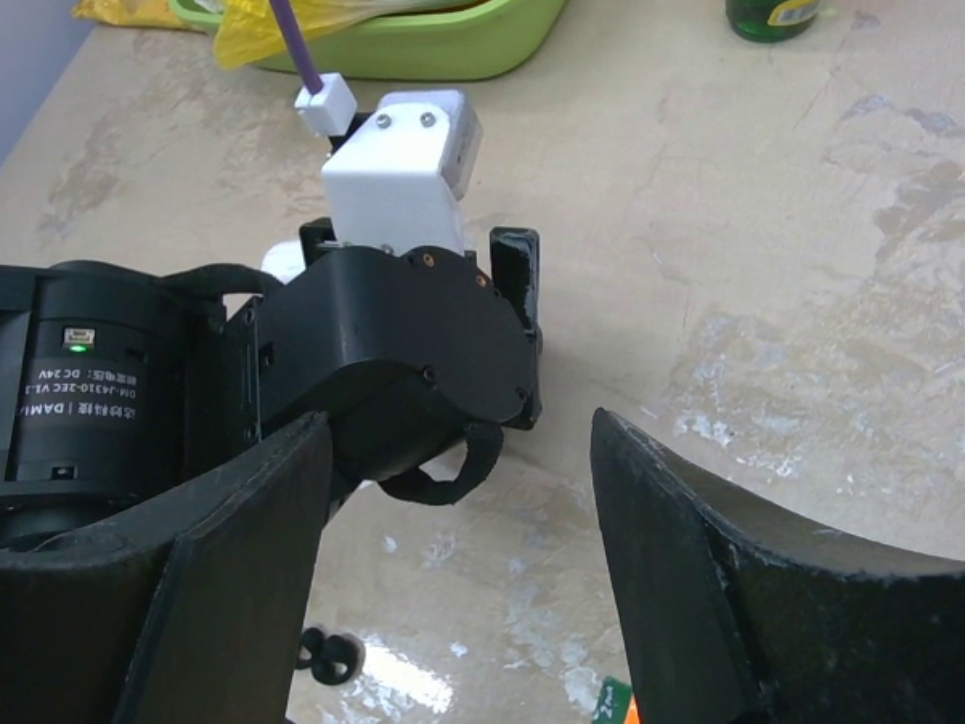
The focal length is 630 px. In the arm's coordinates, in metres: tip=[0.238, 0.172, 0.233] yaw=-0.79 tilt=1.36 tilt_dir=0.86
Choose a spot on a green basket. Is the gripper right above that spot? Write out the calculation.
Green basket: pixel (477, 42)
Where the gripper would land: (594, 557)
Offset right in the image ≈ -0.040 m
Offset up in the image ≈ 0.336 m
Image right, in the arm's axes = (cos(yaw), sin(yaw)) = (cos(-0.79), sin(-0.79)) = (0.704, -0.710)
Image up, in the arm's axes = (-sin(yaw), cos(yaw)) = (0.710, 0.704)
Move = offset right * image right + offset up * image up = -0.040 * (0.704, -0.710) + 0.336 * (0.710, 0.704) = (0.210, 0.265) m
Goal = tip + move = (0.238, 0.172) + (0.210, 0.265) = (0.448, 0.437) m
Distance to move = sqrt(0.210^2 + 0.265^2) = 0.338 m
Lined up (within 0.02 m)? 0.338 >= 0.02, so no
